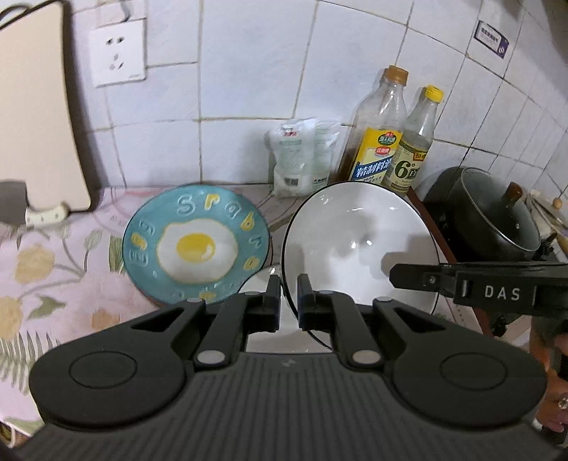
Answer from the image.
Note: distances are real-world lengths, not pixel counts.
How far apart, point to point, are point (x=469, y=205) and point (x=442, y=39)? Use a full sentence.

The segment joining point (x=469, y=205) and point (x=442, y=39) has a length of 312 millimeters.

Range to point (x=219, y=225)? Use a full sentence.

By my estimate, point (x=219, y=225) is 382 millimeters from the camera.

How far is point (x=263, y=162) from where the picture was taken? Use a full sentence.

The scene depth at point (x=263, y=162) is 466 millimeters.

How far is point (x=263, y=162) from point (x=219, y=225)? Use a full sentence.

In the real scene, point (x=263, y=162) and point (x=219, y=225) are separated by 150 millimeters, point to point.

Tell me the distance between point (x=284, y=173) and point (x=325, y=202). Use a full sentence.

The straight-line distance between point (x=284, y=173) and point (x=325, y=202) is 264 millimeters.

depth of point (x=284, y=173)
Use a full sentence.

The photo places point (x=284, y=173) at a depth of 433 millimeters.

